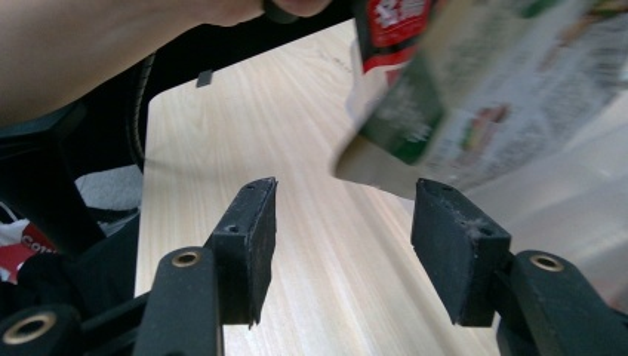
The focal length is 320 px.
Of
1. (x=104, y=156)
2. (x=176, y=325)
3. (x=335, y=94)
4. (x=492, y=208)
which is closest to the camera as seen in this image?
(x=176, y=325)

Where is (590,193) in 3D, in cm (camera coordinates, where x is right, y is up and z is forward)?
(17.8, -1.0, 20.5)

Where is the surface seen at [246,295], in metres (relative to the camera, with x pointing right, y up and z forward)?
(-0.015, -0.027, 0.074)

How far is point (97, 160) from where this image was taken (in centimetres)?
121.6

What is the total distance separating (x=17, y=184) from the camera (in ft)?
1.23

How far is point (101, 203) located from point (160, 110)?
1.12m

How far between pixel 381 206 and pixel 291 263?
0.08m

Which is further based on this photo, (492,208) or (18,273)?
(18,273)

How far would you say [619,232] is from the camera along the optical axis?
0.602 ft

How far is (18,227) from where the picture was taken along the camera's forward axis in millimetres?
928

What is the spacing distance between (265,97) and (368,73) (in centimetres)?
20.4

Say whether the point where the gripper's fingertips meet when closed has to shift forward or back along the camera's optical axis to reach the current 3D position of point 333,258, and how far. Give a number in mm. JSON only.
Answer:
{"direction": "forward", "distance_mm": 108}

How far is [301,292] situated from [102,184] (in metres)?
1.51

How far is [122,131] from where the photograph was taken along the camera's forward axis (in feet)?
3.79

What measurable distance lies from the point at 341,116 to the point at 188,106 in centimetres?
22.0

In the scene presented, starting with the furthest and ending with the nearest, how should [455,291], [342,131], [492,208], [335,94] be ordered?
1. [335,94]
2. [342,131]
3. [492,208]
4. [455,291]

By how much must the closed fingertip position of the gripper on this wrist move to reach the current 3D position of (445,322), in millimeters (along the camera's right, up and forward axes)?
(64, -73, 64)

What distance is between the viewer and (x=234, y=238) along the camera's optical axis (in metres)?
0.07

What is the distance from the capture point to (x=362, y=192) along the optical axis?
0.842 feet

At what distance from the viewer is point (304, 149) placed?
31.2 centimetres

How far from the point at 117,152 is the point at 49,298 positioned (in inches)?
42.09

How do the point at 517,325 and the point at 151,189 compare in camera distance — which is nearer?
the point at 517,325

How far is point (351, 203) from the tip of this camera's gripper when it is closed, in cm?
14.0

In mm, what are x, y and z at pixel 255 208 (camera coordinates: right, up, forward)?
(-15, -8, 83)

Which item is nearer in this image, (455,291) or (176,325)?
(176,325)

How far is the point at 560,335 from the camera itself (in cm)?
4.9

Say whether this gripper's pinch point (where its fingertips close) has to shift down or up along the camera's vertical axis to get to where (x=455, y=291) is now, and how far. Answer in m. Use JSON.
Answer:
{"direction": "down", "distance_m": 0.021}
